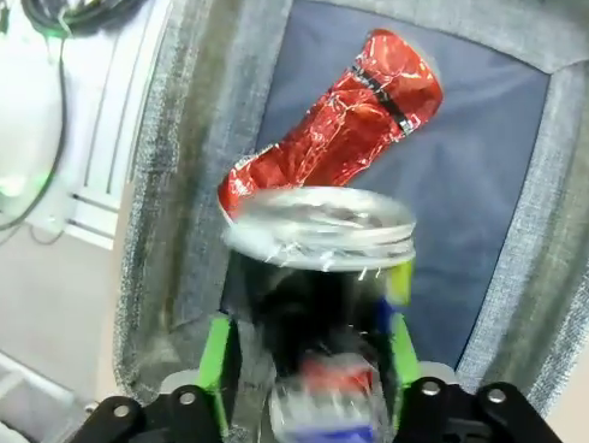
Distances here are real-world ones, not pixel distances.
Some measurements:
**Question:** Determine the distance from the spot at [457, 337] to the spot at [126, 88].
**Answer:** 38.5 centimeters

**Question:** I need to know: is the spot at [457, 337] nearer the camera than the spot at [588, 282] is? Yes or no?
**Answer:** no

**Question:** how far is the spot at [311, 151] from the spot at [408, 53] in real life
**Answer:** 6.5 centimeters

**Question:** Which is further into the scene, the spot at [72, 110] or the spot at [311, 151]?
**Answer:** the spot at [72, 110]

**Question:** Range to the spot at [351, 78]?
**Answer:** 19.6 centimeters

**Question:** how much behind the spot at [408, 53] is the spot at [126, 88]
**Answer:** 23.2 centimeters

